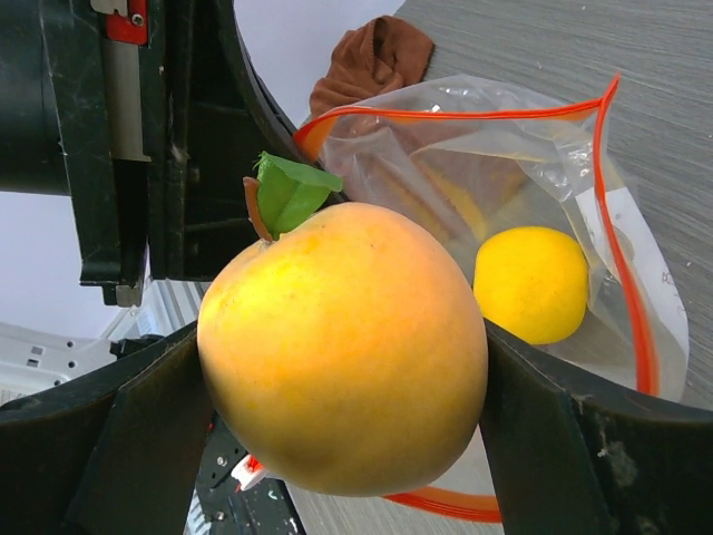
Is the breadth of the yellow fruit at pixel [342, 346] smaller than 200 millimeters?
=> Yep
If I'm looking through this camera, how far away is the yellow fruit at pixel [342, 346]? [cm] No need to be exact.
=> Roughly 10 centimeters
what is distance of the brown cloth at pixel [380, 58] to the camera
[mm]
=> Roughly 563 millimeters
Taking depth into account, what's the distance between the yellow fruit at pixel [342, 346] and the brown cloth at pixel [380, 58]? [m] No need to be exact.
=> Roughly 0.55 meters
